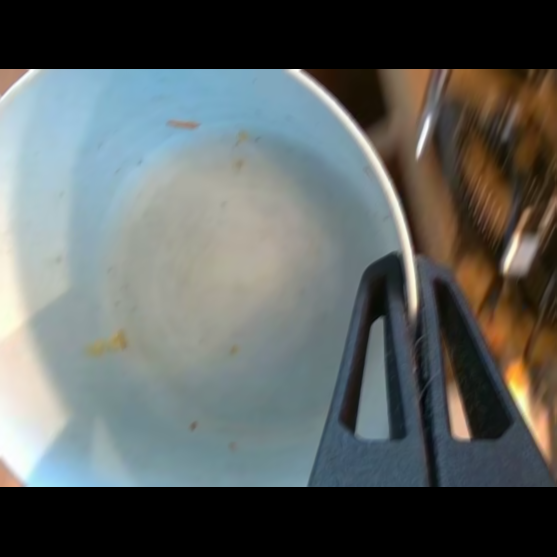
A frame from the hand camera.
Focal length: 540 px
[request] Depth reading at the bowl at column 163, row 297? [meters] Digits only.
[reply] 0.188
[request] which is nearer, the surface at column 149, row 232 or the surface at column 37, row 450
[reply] surface at column 37, row 450
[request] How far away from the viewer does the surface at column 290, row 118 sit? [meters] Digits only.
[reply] 0.144
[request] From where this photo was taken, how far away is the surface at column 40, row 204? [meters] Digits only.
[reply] 0.166
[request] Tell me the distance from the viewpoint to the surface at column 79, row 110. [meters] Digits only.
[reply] 0.150
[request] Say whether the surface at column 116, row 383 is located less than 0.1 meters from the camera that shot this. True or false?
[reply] False
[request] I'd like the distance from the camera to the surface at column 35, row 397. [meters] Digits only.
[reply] 0.164
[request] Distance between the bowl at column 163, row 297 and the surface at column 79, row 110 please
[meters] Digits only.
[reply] 0.064
